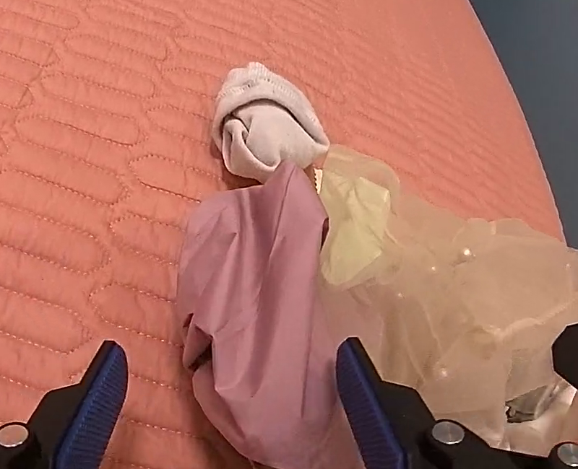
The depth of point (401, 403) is 9 centimeters.
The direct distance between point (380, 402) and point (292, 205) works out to 8 centimeters.
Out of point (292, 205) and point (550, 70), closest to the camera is point (292, 205).
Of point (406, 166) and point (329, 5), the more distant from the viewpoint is point (329, 5).
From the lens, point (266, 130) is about 21 centimeters away.
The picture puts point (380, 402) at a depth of 9 centimeters.
